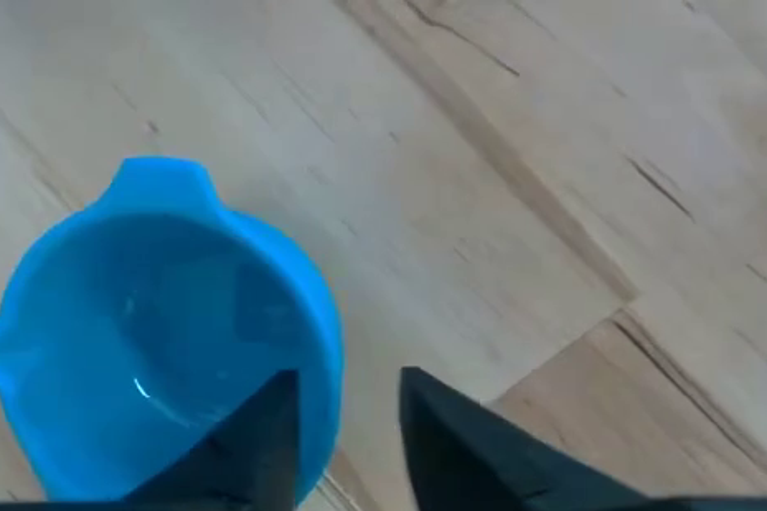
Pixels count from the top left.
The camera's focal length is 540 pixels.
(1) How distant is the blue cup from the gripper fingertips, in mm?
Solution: 56
